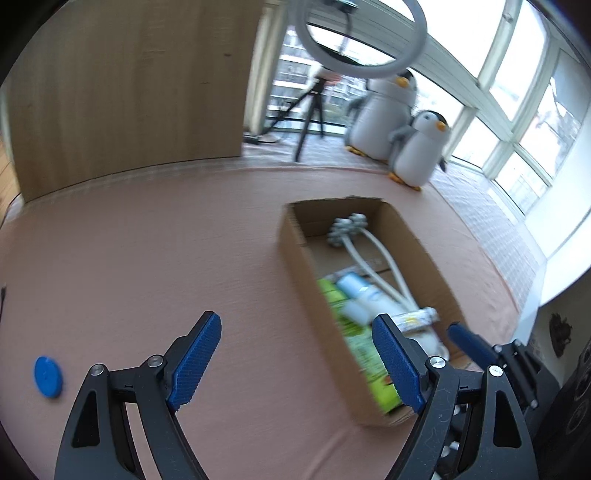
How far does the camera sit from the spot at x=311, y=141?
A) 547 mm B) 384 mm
A) 547 mm
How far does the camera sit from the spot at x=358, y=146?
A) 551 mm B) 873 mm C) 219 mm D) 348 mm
A) 551 mm
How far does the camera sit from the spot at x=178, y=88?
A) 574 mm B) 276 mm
B) 276 mm
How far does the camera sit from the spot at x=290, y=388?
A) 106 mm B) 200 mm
B) 200 mm
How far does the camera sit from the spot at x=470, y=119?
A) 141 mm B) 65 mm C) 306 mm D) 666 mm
D) 666 mm
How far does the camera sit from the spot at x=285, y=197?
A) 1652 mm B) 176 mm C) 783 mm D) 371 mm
D) 371 mm
